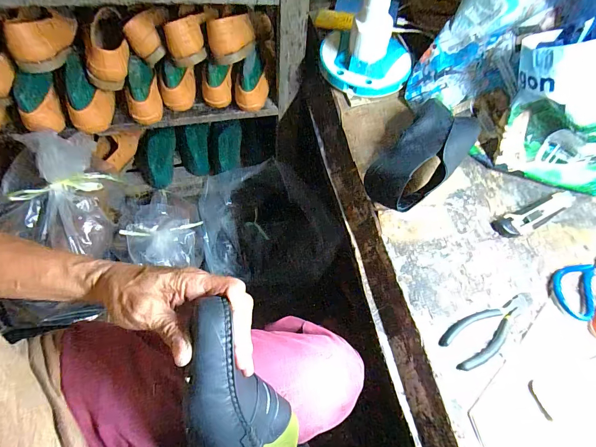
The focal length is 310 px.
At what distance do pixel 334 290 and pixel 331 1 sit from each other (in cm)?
72.4

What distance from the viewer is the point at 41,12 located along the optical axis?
65.1cm

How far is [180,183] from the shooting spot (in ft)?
3.14

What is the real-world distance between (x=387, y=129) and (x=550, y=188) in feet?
0.94

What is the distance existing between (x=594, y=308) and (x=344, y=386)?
36.0 cm

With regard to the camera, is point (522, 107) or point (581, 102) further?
point (522, 107)

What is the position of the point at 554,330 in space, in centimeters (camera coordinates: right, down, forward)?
(34.0, 14.2, 41.6)

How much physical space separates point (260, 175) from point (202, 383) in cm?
74.5

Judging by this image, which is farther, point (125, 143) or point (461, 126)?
point (125, 143)

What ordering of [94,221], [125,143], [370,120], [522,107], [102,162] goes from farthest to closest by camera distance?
[125,143]
[102,162]
[94,221]
[370,120]
[522,107]

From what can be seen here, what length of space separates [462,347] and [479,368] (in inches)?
1.11

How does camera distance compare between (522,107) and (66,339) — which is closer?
(66,339)

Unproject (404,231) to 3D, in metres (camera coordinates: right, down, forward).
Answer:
(0.160, 0.013, 0.473)

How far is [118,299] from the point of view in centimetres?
28.9

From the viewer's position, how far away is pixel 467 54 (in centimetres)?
52.5

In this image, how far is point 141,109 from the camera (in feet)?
2.21

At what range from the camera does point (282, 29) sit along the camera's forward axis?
1.961ft

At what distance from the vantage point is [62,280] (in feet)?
1.03

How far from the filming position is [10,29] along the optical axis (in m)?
0.57

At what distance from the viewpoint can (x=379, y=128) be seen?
57.2cm

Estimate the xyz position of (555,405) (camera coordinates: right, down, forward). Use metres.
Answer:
(0.307, 0.217, 0.374)

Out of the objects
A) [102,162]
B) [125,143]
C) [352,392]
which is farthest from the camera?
[125,143]

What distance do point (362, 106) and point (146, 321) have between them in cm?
51.2
